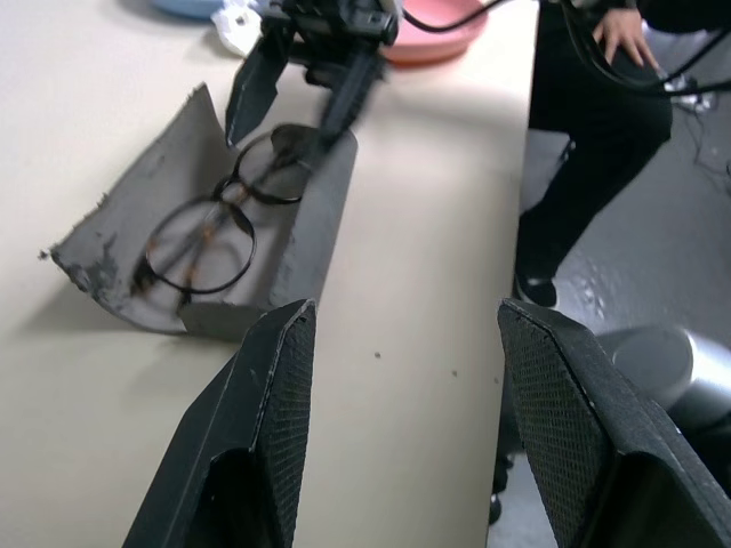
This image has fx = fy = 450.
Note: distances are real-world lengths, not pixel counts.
Between point column 451, row 207 and point column 610, row 162, the distance is 0.80 m.
From the viewpoint of this photo, point column 610, row 162 is 0.92 m away.
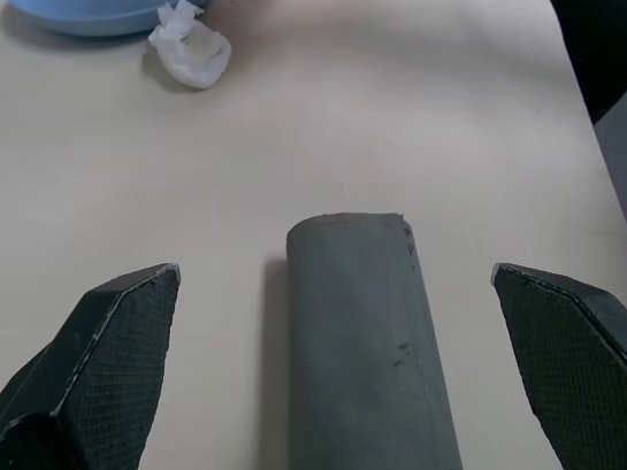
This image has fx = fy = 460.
Between point column 85, row 407 and point column 254, row 317, the distance is 0.15 m.
From the viewpoint of this photo, point column 85, row 407 is 0.06 m away.
